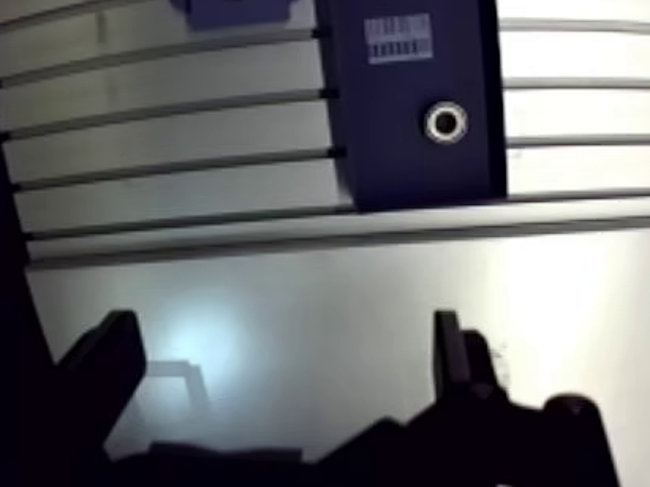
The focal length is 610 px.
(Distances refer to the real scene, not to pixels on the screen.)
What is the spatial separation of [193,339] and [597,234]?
383mm

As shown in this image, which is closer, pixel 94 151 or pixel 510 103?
pixel 510 103

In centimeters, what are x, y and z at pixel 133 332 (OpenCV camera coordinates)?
(-5.6, 2.5, 16.9)

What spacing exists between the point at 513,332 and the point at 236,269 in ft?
0.85

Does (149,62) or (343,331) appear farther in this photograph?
(343,331)

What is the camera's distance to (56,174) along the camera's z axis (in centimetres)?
51.9

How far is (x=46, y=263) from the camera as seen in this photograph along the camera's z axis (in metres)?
0.55

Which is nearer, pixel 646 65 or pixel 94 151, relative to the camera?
pixel 646 65

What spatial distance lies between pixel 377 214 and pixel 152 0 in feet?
0.87

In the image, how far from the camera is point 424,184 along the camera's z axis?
49.8 cm

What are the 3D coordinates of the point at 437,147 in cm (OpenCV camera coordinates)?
(9.1, -7.8, 48.6)

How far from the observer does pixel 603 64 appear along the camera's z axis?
45.4 cm

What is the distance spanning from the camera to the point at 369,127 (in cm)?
48.2

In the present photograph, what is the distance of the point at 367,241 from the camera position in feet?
1.71

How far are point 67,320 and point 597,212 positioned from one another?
1.686ft

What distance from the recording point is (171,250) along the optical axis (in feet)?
1.77

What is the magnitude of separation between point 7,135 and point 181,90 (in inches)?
7.25

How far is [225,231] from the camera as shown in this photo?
532mm

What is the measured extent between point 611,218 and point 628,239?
2.5 cm

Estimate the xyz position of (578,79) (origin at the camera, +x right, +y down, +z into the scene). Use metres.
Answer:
(0.210, -0.139, 0.464)

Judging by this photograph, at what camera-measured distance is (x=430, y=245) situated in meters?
0.52
